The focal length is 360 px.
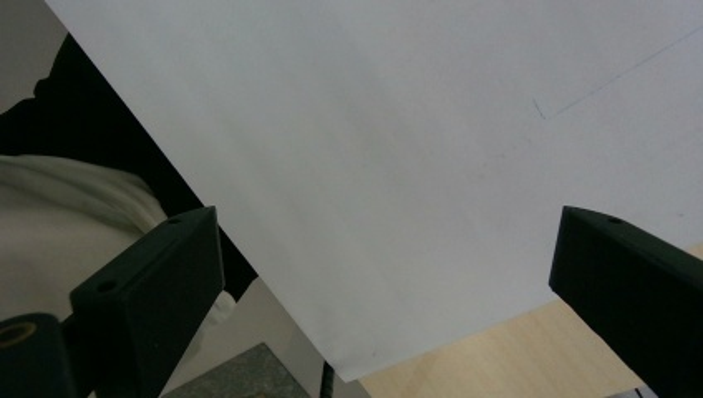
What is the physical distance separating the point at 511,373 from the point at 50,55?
1463 mm

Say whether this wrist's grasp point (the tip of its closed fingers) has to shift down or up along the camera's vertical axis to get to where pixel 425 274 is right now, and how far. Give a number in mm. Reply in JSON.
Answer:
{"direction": "down", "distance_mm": 61}

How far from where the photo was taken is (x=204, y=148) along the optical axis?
1.062 ft

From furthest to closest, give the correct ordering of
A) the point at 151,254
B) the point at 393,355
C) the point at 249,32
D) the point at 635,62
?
the point at 393,355, the point at 249,32, the point at 635,62, the point at 151,254

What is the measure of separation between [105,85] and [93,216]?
0.181m

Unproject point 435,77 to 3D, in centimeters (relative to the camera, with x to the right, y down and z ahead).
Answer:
(6.3, -9.0, 26.8)

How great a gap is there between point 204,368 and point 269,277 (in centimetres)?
141.3

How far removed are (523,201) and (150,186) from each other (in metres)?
0.492

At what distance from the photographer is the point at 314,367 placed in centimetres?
138.9

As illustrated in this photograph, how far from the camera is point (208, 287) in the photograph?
0.087 meters

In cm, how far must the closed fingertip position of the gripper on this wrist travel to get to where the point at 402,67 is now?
19.2

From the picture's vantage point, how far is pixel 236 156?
12.58 inches

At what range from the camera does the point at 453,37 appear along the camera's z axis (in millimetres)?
257

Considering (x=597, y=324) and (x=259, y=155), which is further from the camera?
(x=259, y=155)

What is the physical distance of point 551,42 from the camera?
246 mm

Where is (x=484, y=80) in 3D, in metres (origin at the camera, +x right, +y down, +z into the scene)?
(0.098, -0.086, 0.261)

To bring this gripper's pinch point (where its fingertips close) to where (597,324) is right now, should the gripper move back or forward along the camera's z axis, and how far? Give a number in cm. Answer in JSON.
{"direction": "back", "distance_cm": 3.0}

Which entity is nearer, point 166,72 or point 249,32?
point 249,32

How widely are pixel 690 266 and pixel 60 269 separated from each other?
499 millimetres

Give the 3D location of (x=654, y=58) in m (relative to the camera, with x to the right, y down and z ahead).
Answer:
(0.201, -0.093, 0.237)

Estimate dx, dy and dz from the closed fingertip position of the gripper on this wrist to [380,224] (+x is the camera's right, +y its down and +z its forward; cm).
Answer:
(1.7, 1.6, 20.0)

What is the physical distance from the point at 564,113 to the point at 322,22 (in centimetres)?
19.0

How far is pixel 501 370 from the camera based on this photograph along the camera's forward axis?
35.9 cm

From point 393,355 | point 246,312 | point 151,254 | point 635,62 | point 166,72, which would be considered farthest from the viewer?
point 246,312

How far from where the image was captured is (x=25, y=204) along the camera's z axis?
1.335 ft

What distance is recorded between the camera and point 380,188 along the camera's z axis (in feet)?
0.992

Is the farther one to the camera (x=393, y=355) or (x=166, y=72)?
(x=393, y=355)
